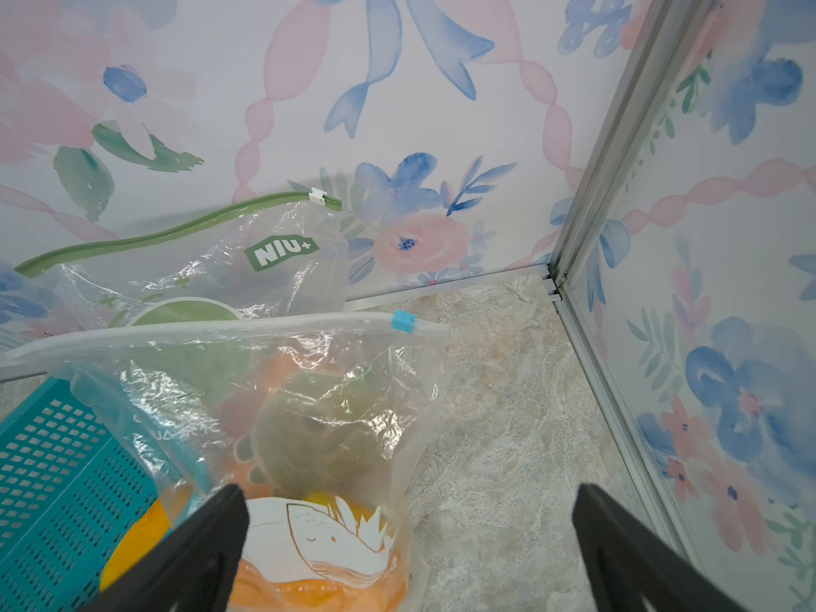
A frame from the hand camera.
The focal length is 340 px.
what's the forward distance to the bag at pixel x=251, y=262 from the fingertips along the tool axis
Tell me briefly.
Roughly 21.5 centimeters.
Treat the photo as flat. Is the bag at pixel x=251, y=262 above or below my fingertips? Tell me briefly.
In the photo, the bag at pixel x=251, y=262 is above the fingertips.
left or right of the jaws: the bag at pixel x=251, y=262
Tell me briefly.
Left, I think.
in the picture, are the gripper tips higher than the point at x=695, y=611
Yes.
